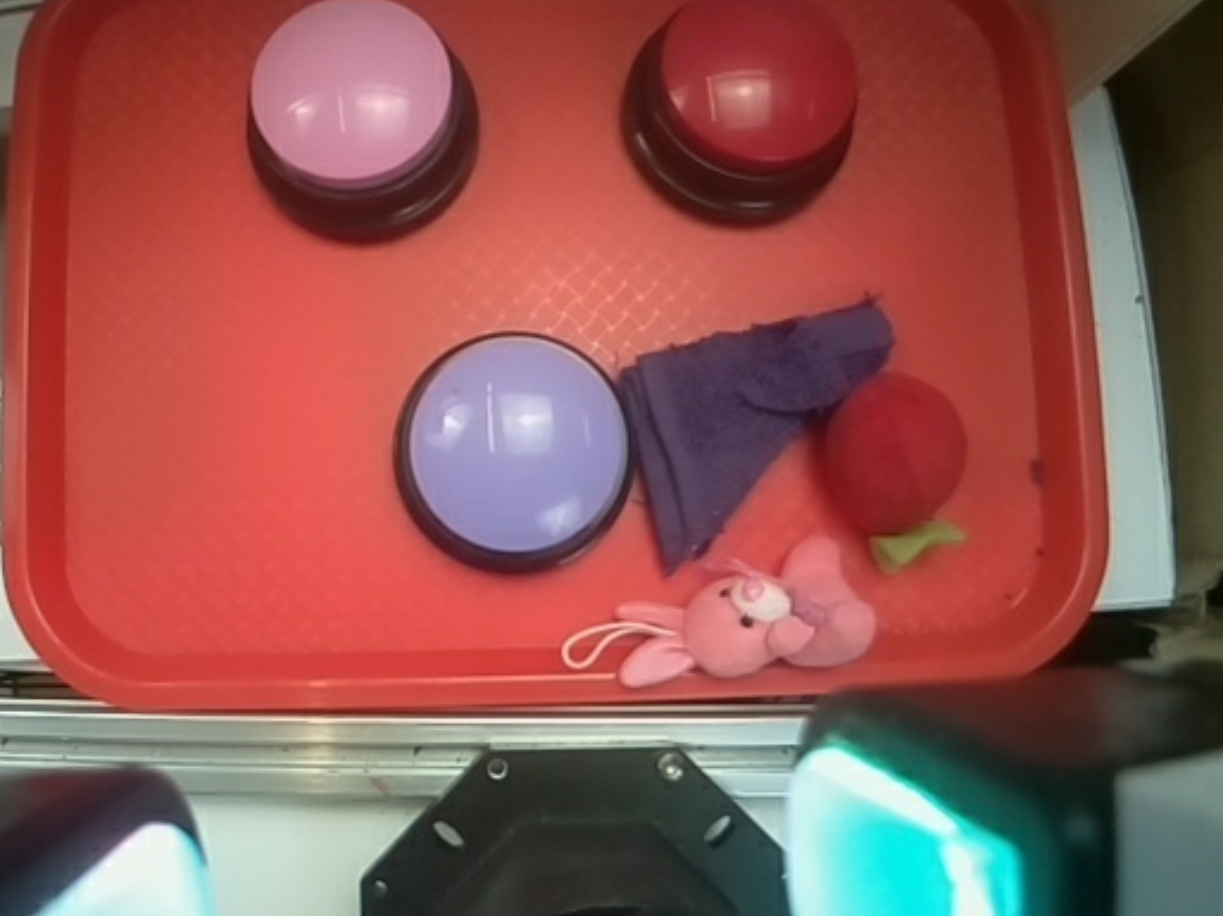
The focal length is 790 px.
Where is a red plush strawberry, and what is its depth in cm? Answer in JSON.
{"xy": [893, 455], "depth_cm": 25.7}
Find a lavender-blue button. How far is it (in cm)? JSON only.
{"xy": [515, 446], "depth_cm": 26.4}
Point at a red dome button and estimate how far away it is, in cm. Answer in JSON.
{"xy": [745, 91], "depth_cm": 26.5}
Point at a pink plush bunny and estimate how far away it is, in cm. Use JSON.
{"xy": [753, 626], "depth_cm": 26.0}
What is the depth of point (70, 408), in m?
0.29
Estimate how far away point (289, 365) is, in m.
0.29
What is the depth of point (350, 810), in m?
0.29
